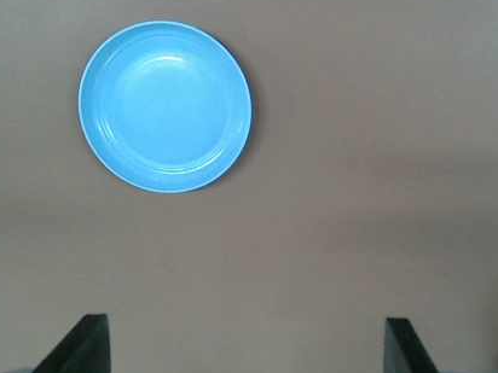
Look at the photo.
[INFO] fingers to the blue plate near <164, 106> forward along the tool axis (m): 0.399
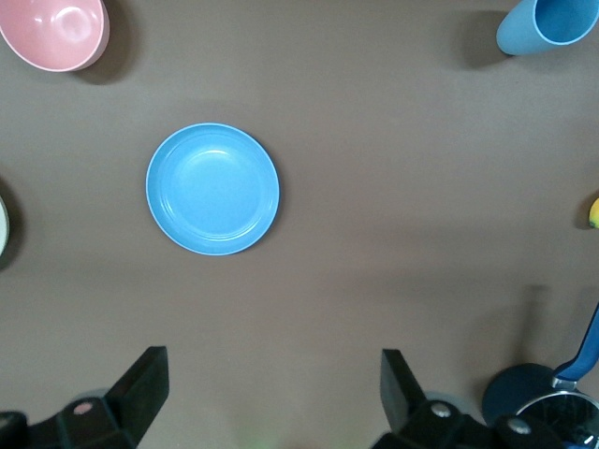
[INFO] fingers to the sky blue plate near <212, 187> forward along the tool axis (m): 0.400
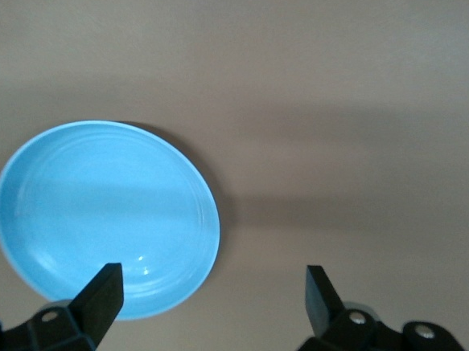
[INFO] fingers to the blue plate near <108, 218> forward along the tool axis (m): 0.130
